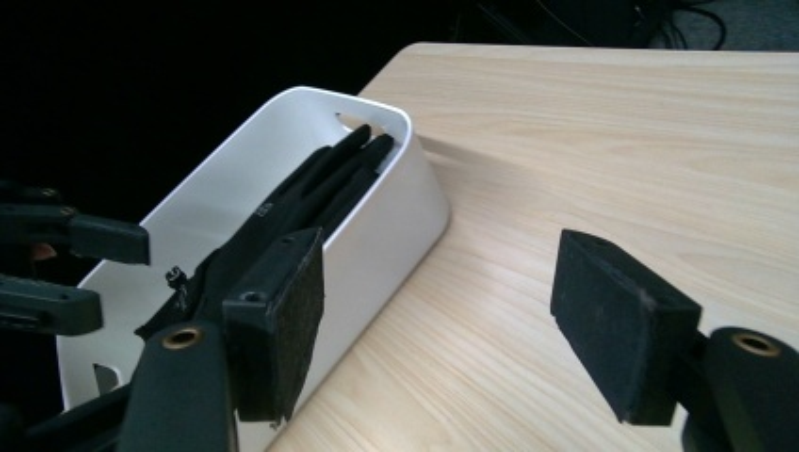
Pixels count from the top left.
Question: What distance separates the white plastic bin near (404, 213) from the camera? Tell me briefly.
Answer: The white plastic bin near (404, 213) appears at a camera distance of 27.1 centimeters.

